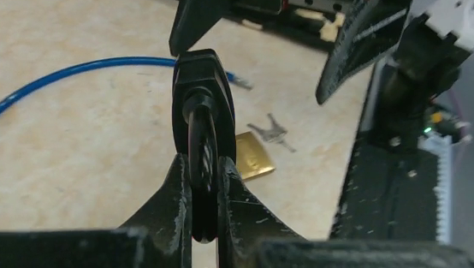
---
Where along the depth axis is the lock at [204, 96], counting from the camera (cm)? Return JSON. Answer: {"value_cm": 15.1}
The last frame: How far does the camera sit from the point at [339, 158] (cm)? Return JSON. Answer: {"value_cm": 53.1}
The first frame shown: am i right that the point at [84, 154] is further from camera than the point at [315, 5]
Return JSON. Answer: {"value": true}
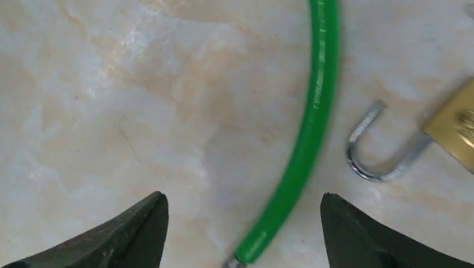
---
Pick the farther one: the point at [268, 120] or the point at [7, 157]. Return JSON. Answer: {"value": "point at [7, 157]"}
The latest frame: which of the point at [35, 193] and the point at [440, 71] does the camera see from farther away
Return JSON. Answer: {"value": "point at [35, 193]"}
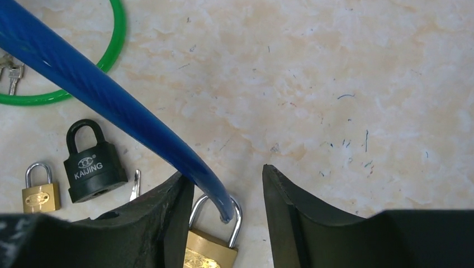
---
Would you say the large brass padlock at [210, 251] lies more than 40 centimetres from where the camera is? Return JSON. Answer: {"value": false}
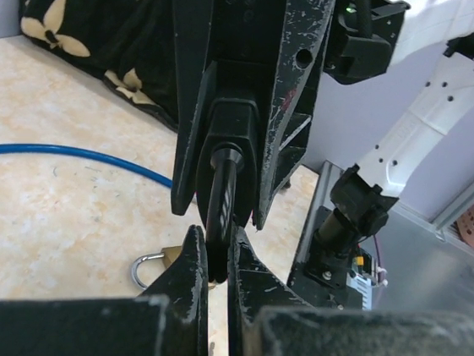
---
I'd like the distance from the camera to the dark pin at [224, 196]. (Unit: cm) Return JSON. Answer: {"value_cm": 13.6}
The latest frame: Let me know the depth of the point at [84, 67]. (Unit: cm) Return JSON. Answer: {"value_cm": 73.9}
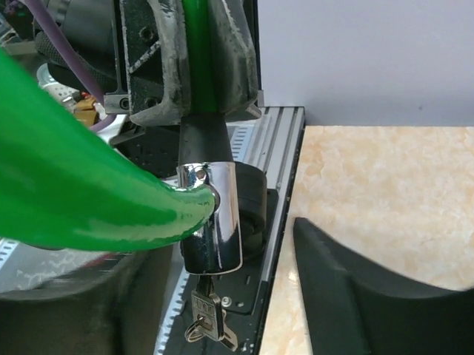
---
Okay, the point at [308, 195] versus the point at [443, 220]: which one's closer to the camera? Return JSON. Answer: {"value": "point at [443, 220]"}
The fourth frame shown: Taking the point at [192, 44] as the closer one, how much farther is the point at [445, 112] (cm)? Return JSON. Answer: {"value_cm": 29.8}
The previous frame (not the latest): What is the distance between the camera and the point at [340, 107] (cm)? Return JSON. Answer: {"value_cm": 83.7}
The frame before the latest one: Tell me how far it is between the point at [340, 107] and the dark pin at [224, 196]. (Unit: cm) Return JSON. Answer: {"value_cm": 75.8}
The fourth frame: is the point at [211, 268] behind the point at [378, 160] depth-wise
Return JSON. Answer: {"value": false}
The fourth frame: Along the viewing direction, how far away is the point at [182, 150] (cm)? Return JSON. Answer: {"value_cm": 16.9}
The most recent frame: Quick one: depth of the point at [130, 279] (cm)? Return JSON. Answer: {"value_cm": 8.5}
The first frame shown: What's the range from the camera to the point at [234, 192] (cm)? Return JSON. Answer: {"value_cm": 10.4}
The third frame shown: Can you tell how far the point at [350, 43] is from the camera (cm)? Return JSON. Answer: {"value_cm": 28.2}
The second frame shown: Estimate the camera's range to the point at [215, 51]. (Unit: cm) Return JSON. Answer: {"value_cm": 17.3}
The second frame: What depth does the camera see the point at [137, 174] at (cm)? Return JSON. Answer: {"value_cm": 19.3}
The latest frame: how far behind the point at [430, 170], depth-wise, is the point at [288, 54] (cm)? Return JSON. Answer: {"value_cm": 7.8}
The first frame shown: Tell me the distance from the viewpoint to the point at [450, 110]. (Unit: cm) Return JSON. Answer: {"value_cm": 62.5}
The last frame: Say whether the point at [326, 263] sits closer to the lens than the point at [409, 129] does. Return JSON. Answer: {"value": true}
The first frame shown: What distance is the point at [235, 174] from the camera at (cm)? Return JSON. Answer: {"value_cm": 12.4}
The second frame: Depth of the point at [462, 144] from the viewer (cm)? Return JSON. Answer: {"value_cm": 15.1}
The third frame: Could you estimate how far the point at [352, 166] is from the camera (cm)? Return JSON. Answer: {"value_cm": 26.4}
